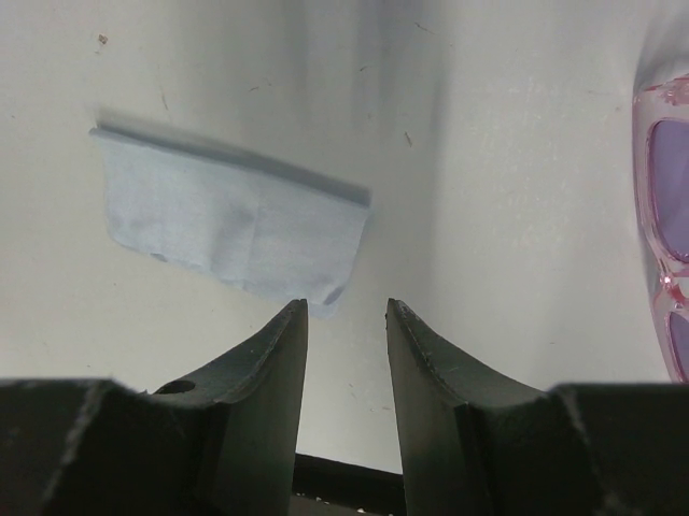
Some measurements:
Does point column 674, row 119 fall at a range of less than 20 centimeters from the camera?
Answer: yes
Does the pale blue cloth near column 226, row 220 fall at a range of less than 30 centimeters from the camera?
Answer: yes
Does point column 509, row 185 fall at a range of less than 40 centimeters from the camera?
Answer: yes
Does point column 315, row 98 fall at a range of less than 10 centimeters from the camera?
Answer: no
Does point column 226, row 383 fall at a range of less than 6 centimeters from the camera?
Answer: no
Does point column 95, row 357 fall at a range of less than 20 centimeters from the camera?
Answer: no
